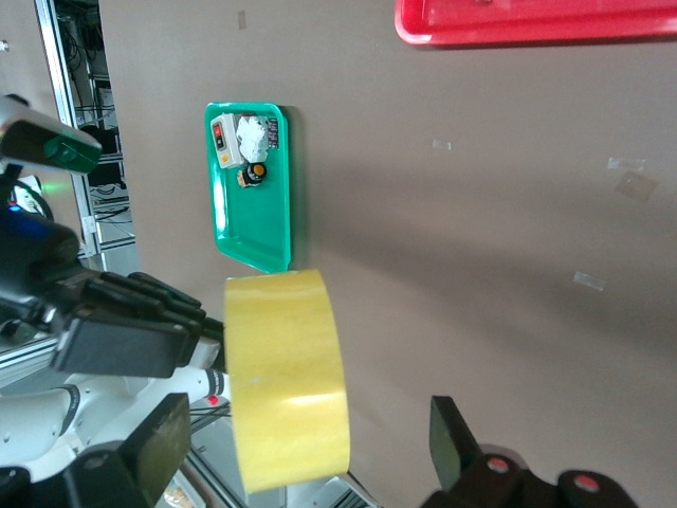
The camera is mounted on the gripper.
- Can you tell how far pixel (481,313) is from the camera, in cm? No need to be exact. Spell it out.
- fifty-seven centimetres
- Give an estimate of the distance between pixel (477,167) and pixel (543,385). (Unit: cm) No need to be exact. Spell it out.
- thirty centimetres
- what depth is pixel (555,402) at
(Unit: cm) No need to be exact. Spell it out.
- fifty-two centimetres
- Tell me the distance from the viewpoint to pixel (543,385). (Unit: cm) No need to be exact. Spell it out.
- fifty-three centimetres
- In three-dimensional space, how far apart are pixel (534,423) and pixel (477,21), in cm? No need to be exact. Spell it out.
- fifty-two centimetres
